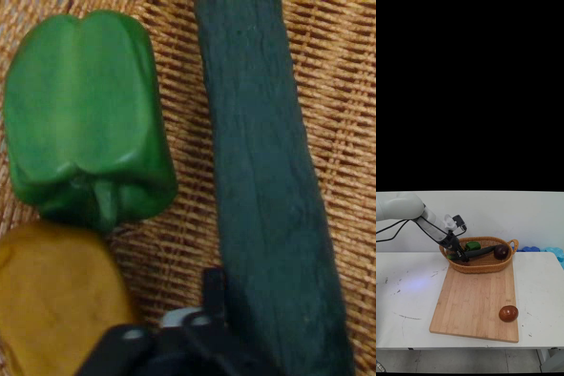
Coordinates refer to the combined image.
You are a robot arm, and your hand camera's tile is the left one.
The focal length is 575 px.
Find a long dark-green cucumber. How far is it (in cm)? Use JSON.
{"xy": [272, 209], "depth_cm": 17.8}
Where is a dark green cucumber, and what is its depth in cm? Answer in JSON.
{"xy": [272, 180], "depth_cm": 18.2}
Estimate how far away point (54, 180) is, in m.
0.22
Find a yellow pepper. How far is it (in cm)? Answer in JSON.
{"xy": [52, 302], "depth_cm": 21.6}
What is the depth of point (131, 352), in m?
0.13
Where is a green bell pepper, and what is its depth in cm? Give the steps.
Position in the image: (84, 114)
Opposite edges: (5, 138), (160, 110)
Span in the image = √((160 − 5)² + (138 − 110)²) = 158 px
Physical span ≈ 6.0 cm
Depth = focal length × physical span / span in the image = 575 × 6.0 / 158 = 21.8 cm
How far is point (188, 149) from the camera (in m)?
0.28
